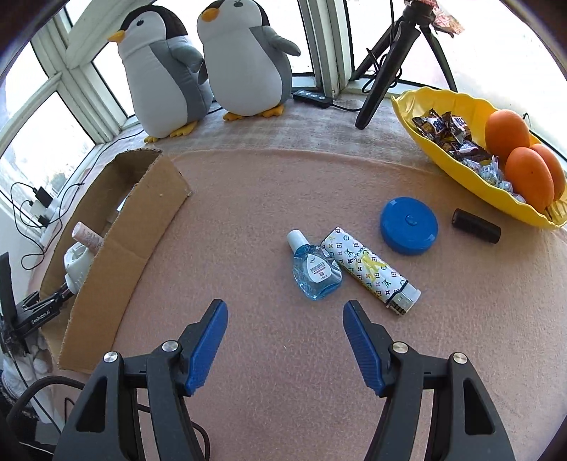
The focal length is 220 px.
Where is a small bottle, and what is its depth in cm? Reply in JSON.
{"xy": [318, 274], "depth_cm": 14.4}
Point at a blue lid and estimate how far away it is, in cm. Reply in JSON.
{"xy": [408, 225], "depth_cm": 15.0}
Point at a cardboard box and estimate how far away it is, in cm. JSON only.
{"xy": [133, 245], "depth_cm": 17.7}
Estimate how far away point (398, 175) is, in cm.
18.8
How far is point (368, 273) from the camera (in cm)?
14.3
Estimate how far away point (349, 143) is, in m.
0.226
